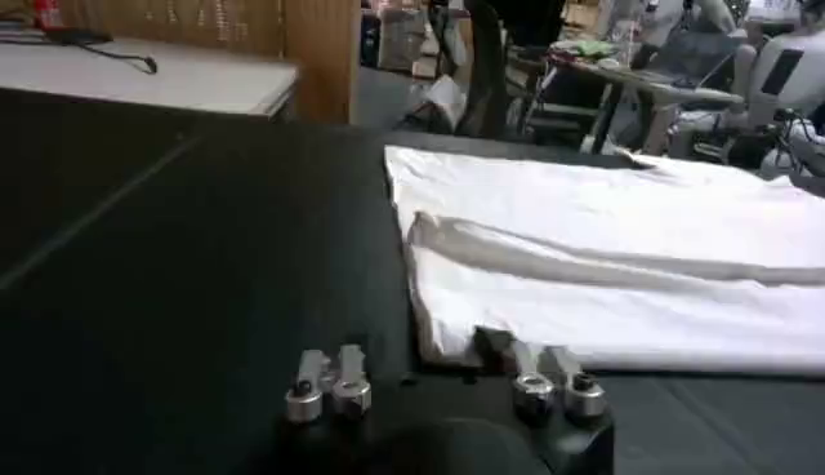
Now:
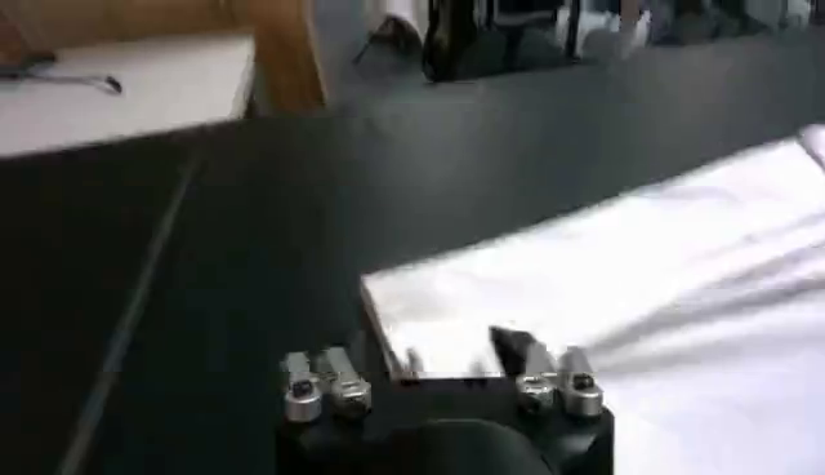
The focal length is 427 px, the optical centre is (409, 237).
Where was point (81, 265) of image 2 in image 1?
[33, 187]
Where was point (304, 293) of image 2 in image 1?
[261, 266]
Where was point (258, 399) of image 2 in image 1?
[161, 356]
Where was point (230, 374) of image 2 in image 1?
[140, 323]
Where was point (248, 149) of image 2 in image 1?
[256, 138]
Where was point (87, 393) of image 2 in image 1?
out of view
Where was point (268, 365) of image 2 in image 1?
[189, 324]
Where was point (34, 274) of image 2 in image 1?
out of view
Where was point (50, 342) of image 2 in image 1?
out of view
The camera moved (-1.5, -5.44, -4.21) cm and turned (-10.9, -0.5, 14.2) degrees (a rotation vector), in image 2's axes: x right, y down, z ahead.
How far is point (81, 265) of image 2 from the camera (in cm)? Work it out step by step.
Same point in image 1: (33, 187)
Lens distortion: small
Corrected for the turn = (33, 187) rotated by (10.9, 0.5, -14.2) degrees = (21, 200)
Disparity in y = 200 − 265 = -65 px
Pixels from centre = 200 − 237 = -37 px
Depth = (focal length × move down − pixels from centre × move ahead) ÷ disparity = (427 × (-5.44) − (-37) × (-4.21)) ÷ (-65) = (-2322.88 − 155.77) ÷ (-65) = -2478.65 ÷ (-65) = 38.1 cm
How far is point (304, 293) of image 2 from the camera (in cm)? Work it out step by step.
Same point in image 1: (261, 266)
Lens distortion: small
Corrected for the turn = (261, 266) rotated by (10.9, 0.5, -14.2) degrees = (267, 220)
Disparity in y = 220 − 293 = -73 px
Pixels from centre = 220 − 237 = -17 px
Depth = (focal length × move down − pixels from centre × move ahead) ÷ disparity = (427 × (-5.44) − (-17) × (-4.21)) ÷ (-73) = (-2322.88 − 71.57) ÷ (-73) = -2394.45 ÷ (-73) = 32.8 cm
